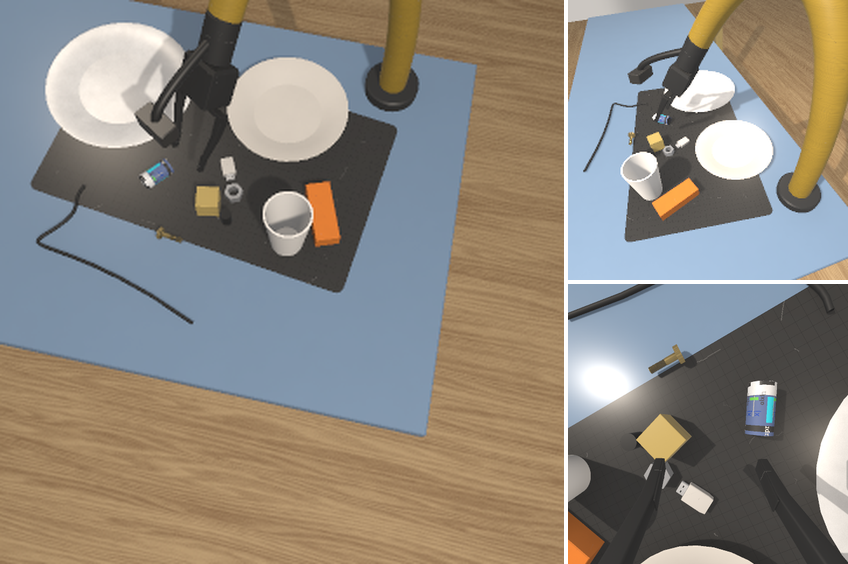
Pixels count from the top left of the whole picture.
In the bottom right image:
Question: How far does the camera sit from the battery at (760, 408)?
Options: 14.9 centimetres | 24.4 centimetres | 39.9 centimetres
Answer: 14.9 centimetres

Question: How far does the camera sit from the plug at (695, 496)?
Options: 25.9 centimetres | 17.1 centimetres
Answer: 17.1 centimetres

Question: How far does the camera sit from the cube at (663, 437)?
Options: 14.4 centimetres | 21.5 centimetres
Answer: 14.4 centimetres

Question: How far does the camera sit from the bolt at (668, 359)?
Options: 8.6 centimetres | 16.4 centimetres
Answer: 16.4 centimetres

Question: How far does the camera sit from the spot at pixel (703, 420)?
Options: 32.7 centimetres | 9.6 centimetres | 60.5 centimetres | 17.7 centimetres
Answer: 17.7 centimetres

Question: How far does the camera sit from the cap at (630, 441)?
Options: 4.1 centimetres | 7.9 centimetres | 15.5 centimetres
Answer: 15.5 centimetres

